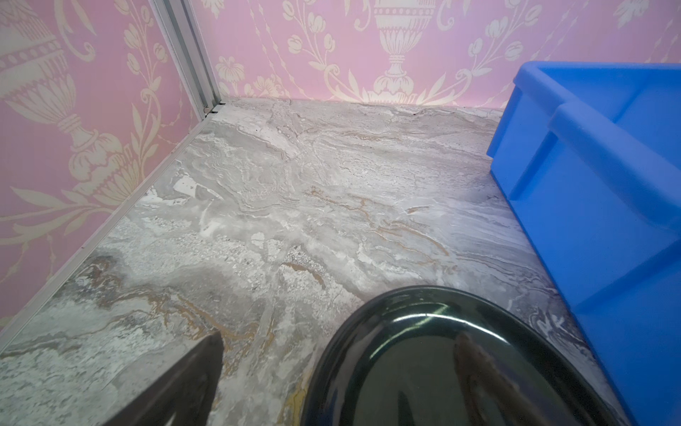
Before approaching the black plate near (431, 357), the arm must first move six centimetres to the right and five centimetres down.
Before approaching the blue plastic bin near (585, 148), the arm must first move fourteen centimetres to the right and six centimetres up.
The remaining forward travel before the fingers are even with the blue plastic bin is seven centimetres.
The depth of the black plate is fourteen centimetres.
